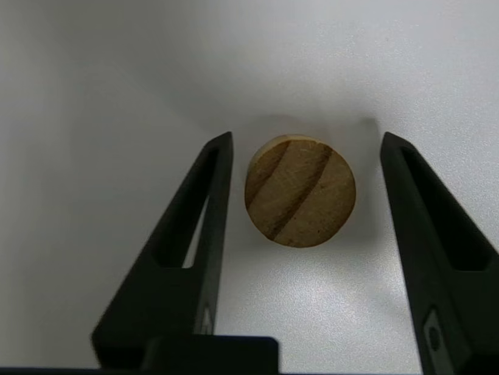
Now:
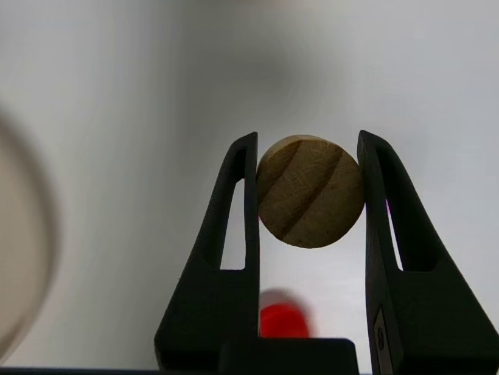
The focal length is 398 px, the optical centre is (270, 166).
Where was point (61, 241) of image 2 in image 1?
out of view
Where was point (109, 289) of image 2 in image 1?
out of view
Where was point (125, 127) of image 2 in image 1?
out of view
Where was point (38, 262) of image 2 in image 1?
out of view
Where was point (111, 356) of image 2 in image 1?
out of view
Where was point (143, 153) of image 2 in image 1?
out of view
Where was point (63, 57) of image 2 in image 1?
out of view
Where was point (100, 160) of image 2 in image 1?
out of view
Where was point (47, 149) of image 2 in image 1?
out of view
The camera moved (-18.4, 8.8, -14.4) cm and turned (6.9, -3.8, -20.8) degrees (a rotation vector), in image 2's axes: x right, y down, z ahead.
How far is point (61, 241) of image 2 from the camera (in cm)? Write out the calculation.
In image 1: out of view, so can't triangulate
Depth by eye: about 29.3 cm
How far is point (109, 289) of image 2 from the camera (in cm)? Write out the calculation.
In image 1: out of view, so can't triangulate
Depth by eye: about 29.4 cm
